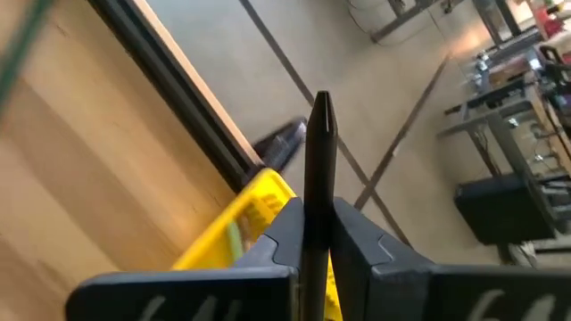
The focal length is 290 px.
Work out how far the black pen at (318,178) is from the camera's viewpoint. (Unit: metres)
Approx. 0.09 metres.
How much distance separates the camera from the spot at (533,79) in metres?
Approx. 2.65 metres.
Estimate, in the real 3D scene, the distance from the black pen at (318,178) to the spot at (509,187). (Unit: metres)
Approx. 2.82 metres.
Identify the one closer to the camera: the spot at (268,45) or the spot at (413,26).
The spot at (268,45).
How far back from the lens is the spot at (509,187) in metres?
Approx. 2.30 metres.
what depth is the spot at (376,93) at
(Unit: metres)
Approx. 2.34 metres.
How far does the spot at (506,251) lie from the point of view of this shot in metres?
Approx. 3.02 metres.
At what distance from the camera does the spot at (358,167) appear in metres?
Approx. 1.86 metres.
